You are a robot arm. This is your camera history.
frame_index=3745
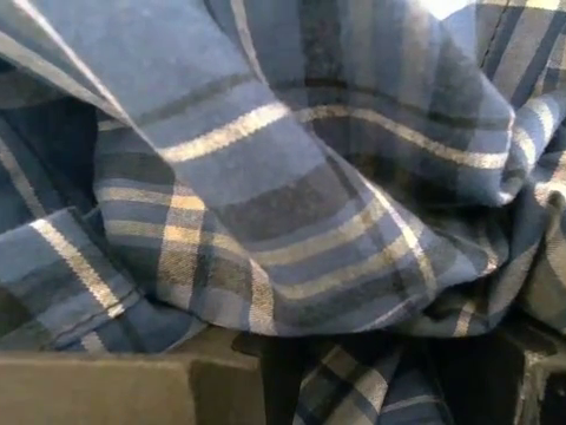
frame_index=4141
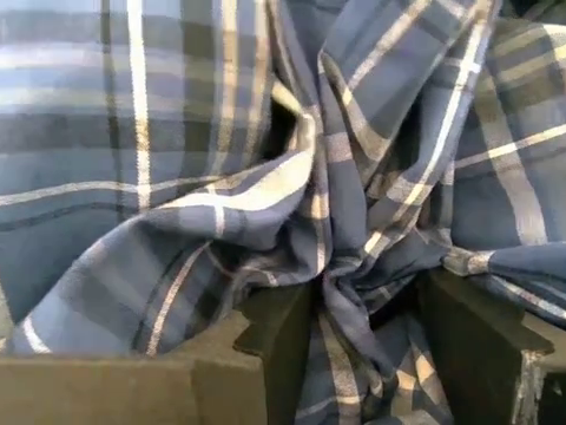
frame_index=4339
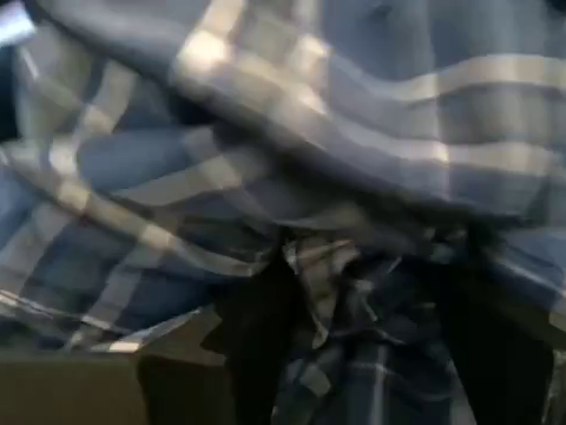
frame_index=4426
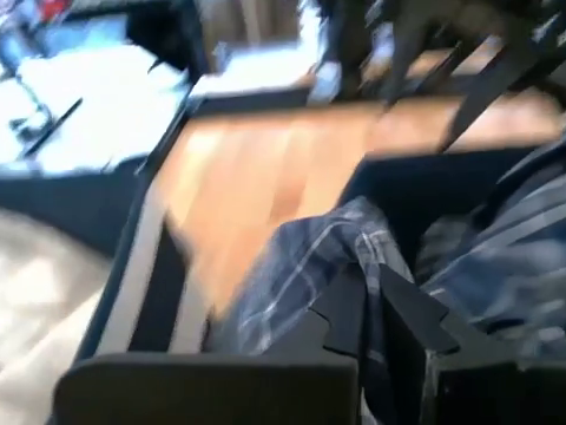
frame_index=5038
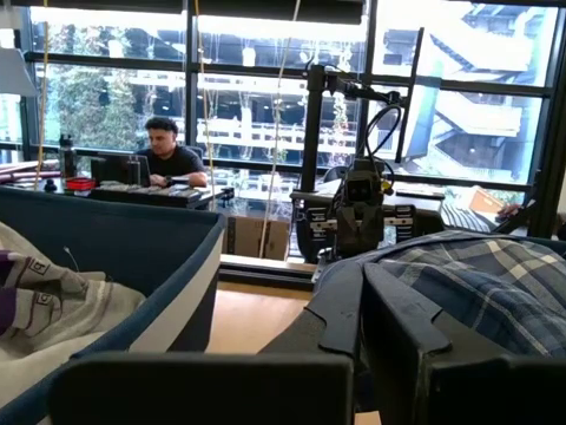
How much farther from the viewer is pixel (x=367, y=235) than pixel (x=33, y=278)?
Approximately 35.0 centimeters.
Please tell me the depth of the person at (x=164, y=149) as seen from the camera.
Approximately 303.0 centimeters.
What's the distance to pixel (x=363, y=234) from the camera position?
Approximately 61.0 centimeters.
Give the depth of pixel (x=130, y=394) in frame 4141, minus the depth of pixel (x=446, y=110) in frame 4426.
-66.3 centimeters.
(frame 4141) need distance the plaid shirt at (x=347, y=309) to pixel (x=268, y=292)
Approximately 1.8 centimeters.
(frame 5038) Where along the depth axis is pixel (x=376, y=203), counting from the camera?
Approximately 63.6 centimeters.
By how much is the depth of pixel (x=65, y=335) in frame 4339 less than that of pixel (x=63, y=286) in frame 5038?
18.3 centimeters.
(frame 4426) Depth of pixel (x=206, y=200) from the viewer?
Approximately 65.4 centimeters.
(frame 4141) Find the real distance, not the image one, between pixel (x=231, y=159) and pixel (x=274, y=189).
Approximately 1.4 centimeters.
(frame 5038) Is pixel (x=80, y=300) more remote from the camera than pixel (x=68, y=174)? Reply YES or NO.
NO.
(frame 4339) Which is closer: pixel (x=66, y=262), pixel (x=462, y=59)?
Pixel (x=462, y=59).
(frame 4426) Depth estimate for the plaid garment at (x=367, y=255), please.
Approximately 9.9 centimeters.
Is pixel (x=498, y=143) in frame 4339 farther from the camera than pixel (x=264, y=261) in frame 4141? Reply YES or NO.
NO.
